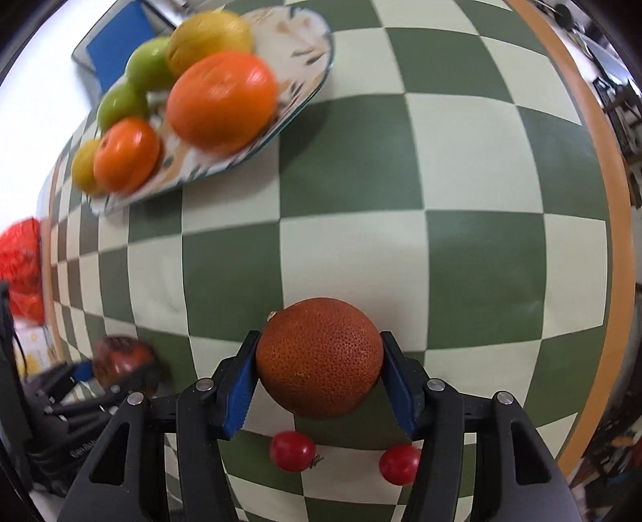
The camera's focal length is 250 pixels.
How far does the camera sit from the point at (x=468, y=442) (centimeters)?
11.8 cm.
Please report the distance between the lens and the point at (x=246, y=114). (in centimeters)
9.8 cm.
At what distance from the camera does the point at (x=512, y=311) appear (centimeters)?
10.8 cm.
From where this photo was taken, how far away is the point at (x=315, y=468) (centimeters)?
14.5 cm.
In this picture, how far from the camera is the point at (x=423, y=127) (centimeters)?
11.5 cm.
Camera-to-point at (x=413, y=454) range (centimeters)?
11.4 cm.
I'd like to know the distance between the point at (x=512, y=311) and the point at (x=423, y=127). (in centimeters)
11.7 cm.
